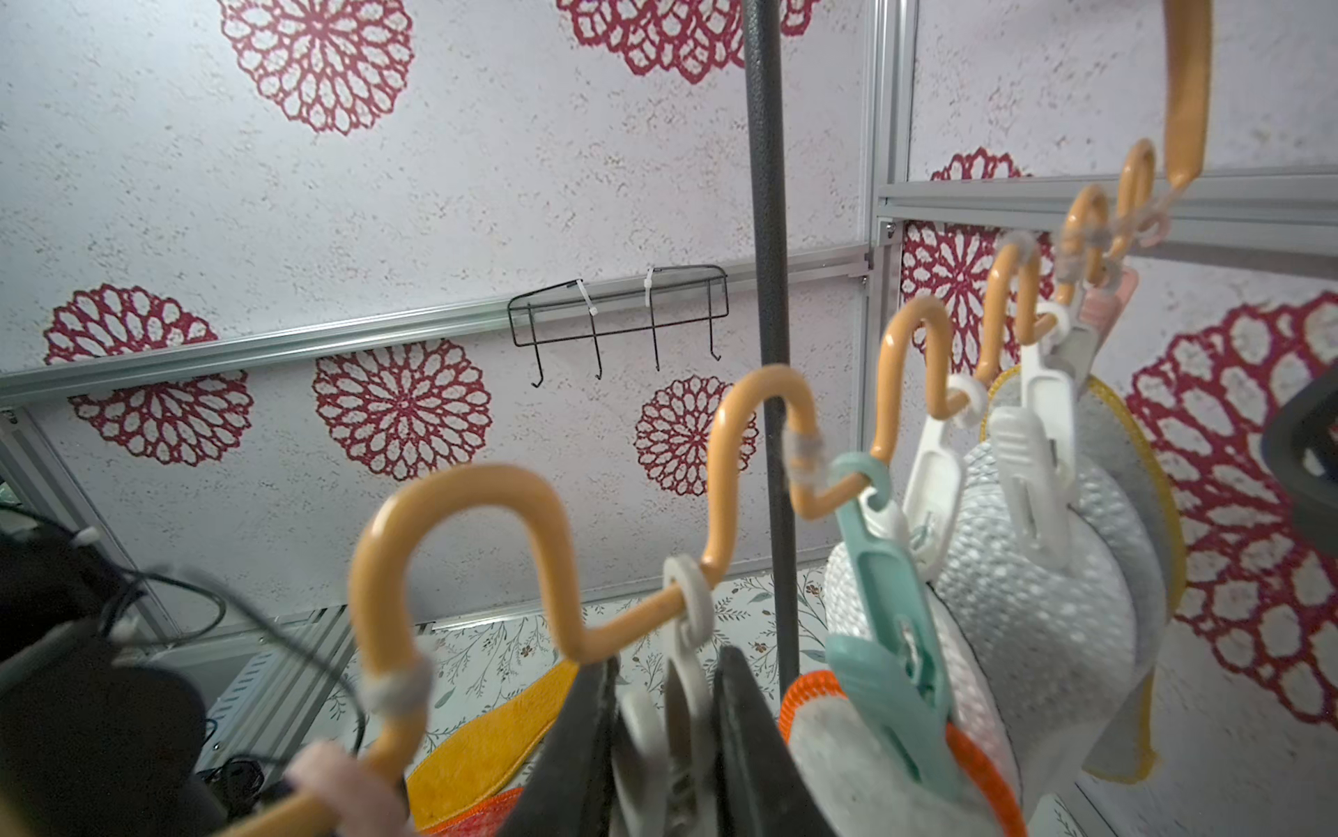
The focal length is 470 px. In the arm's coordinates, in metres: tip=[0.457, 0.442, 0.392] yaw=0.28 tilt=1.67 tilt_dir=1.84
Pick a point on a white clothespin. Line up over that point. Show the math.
White clothespin: at (683, 696)
Going straight down, the gripper lands at: (666, 676)
Gap right in the image ≈ 0.003 m
Gap up in the image ≈ -0.010 m
Image right, in the arm's axes = (cos(yaw), sin(yaw)) = (cos(0.28), sin(0.28)) = (0.961, 0.276)
Image up, in the arm's axes = (-sin(yaw), cos(yaw)) = (-0.276, 0.961)
Move = gap right × image right + gap up × image up = 0.003 × (0.961, 0.276) + (-0.010) × (-0.276, 0.961) = (0.006, -0.009) m
Target = tip + move = (0.457, 0.442) + (0.006, -0.009) = (0.463, 0.433) m
Length of the move = √(0.006² + (-0.009)²) = 0.011 m
Lined up to begin with (within 0.02 m)? 0.011 < 0.02, so yes
